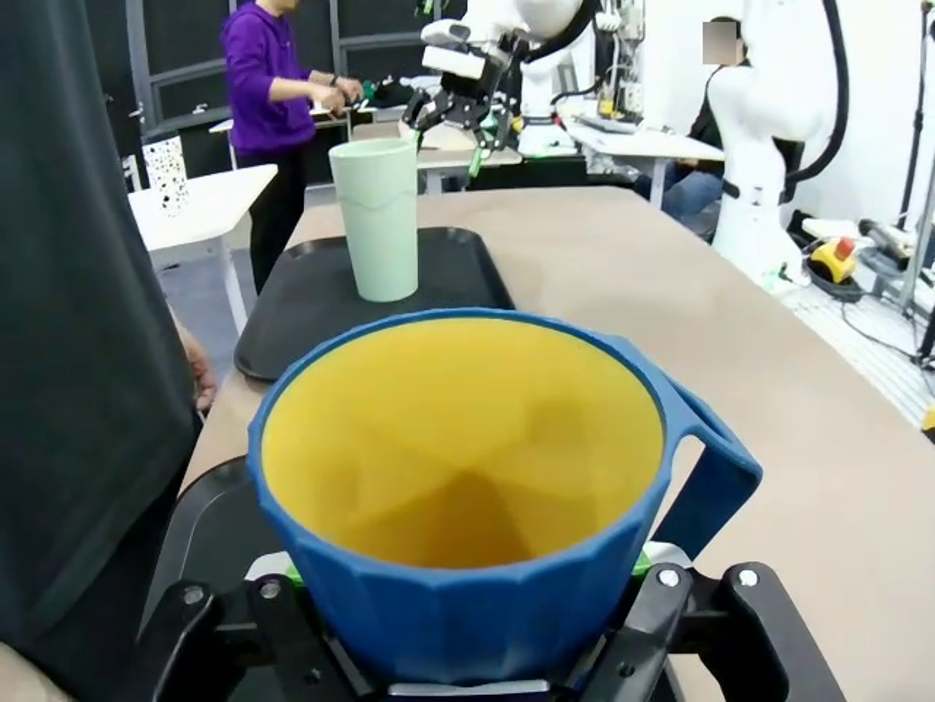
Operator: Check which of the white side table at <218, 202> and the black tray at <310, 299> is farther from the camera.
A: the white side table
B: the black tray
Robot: A: the white side table
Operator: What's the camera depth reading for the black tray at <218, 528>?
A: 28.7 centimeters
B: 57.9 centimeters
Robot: A: 28.7 centimeters
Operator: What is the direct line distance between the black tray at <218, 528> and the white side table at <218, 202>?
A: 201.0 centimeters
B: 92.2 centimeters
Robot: B: 92.2 centimeters
